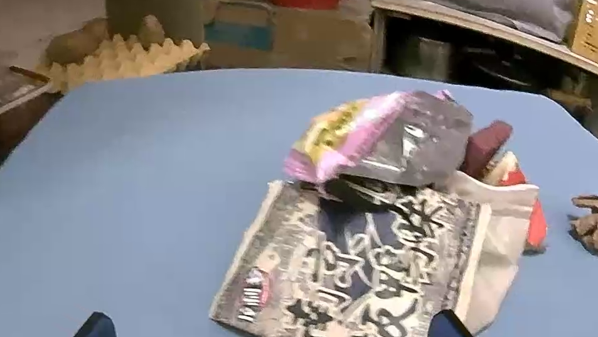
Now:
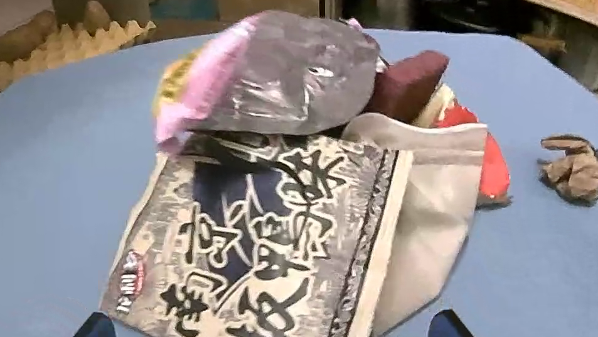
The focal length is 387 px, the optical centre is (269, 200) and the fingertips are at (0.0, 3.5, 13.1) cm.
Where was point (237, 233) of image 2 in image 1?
[359, 260]
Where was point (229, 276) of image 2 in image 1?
[352, 295]
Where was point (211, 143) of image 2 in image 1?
[342, 184]
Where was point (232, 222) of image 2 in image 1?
[355, 251]
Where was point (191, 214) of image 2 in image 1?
[317, 241]
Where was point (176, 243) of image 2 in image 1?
[302, 264]
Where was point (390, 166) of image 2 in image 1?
[474, 216]
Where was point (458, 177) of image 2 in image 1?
[513, 227]
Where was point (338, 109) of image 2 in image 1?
[441, 167]
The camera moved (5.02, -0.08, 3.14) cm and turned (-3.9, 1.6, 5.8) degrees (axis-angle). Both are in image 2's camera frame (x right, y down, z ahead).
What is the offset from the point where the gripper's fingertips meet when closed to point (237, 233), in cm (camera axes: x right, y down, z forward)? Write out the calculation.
Same point in image 1: (359, 260)
Lens distortion: small
Without the rotation = (359, 260) rotated by (3.9, -1.6, -5.8) degrees = (351, 224)
Parallax in x = 351 − 237 = 114 px
Pixels from centre = 351 − 269 = 82 px
Depth = (focal length × move right − pixels from centre × move ahead) / parallax = (387 × 5.02 − 82 × 3.14) / 114 = (1942.74 − 257.48) / 114 = 1685.26 / 114 = 14.8 cm
Right of the camera = (x − centre x) × depth / focal length = (237 − 269) × 14.8 / 387 = -1.2 cm
Down from the camera = (y − centre y) × depth / focal length = (233 − 200) × 14.8 / 387 = 1.3 cm
From the fingertips = (right, down, depth) − fingertips = (-1.2, 1.3, 14.8) − (0.0, 3.5, 13.1) = (-1.2, -2.2, 1.7) cm
Would closing now pinch that exact spot? no
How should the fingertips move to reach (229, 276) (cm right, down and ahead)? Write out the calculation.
Same point in image 1: (352, 295)
Lens distortion: small
Without the rotation = (352, 295) rotated by (3.9, -1.6, -5.8) degrees = (347, 259)
Parallax in x = 347 − 229 = 118 px
Pixels from centre = 347 − 269 = 78 px
Depth = (focal length × move right − pixels from centre × move ahead) / parallax = (387 × 5.02 − 78 × 3.14) / 118 = (1942.74 − 244.92) / 118 = 1697.82 / 118 = 14.4 cm
Right of the camera = (x − centre x) × depth / focal length = (229 − 269) × 14.4 / 387 = -1.5 cm
Down from the camera = (y − centre y) × depth / focal length = (276 − 200) × 14.4 / 387 = 2.8 cm
From the fingertips = (right, down, depth) − fingertips = (-1.5, 2.8, 14.4) − (0.0, 3.5, 13.1) = (-1.5, -0.7, 1.3) cm
Would closing now pinch that exact spot? maybe
